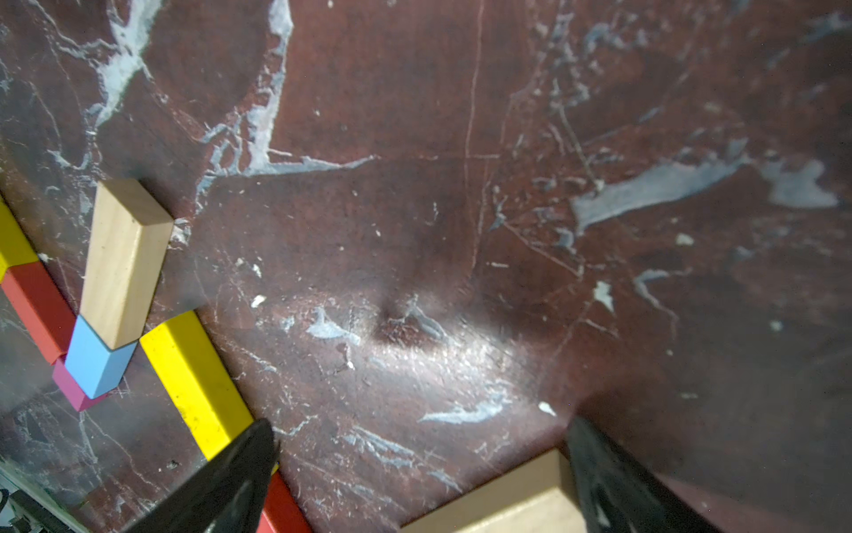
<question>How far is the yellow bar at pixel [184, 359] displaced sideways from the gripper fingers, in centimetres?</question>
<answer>11.3cm left</answer>
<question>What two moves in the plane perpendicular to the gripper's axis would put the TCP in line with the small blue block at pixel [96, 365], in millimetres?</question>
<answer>195mm left / 44mm down</answer>
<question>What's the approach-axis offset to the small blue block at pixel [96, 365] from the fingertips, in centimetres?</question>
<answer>7.0cm</answer>
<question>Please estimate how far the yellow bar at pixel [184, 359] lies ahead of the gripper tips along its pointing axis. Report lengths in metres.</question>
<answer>0.045m</answer>
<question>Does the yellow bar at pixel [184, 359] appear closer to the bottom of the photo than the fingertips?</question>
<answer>no</answer>
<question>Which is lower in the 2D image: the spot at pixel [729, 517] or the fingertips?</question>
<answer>the spot at pixel [729, 517]</answer>
